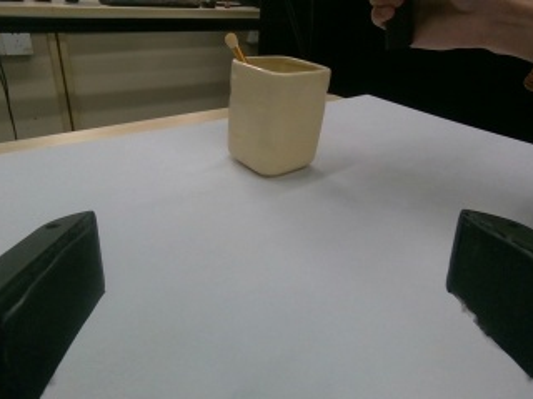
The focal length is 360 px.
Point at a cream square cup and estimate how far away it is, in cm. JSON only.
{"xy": [278, 83], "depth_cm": 33.3}
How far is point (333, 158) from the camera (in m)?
0.446
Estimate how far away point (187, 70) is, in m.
1.703
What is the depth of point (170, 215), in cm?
31.7
